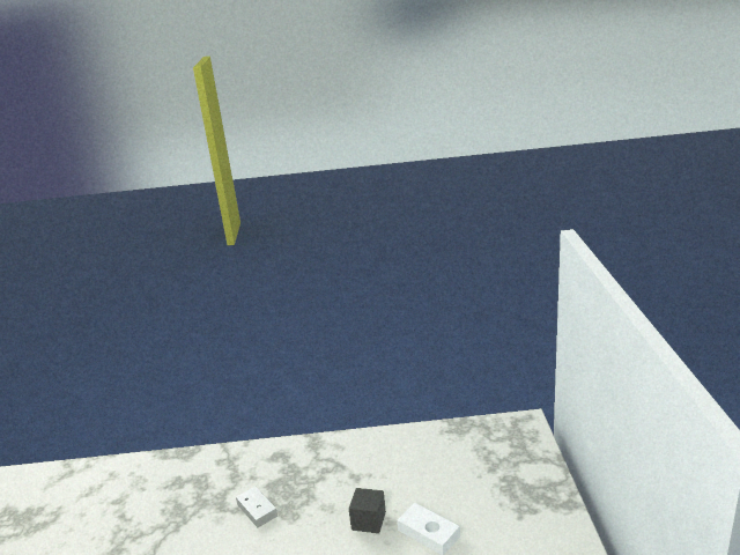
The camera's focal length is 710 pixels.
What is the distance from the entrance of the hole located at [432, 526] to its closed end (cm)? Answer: 1.5
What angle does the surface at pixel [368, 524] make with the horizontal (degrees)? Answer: 90
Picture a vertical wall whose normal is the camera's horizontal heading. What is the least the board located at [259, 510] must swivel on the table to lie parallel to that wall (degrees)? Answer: 53
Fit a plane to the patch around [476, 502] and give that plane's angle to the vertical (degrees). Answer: 90
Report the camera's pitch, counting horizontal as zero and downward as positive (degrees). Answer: 26
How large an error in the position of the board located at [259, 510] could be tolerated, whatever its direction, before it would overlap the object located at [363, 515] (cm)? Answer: 11.7
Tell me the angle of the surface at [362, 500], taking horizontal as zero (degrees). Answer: 0
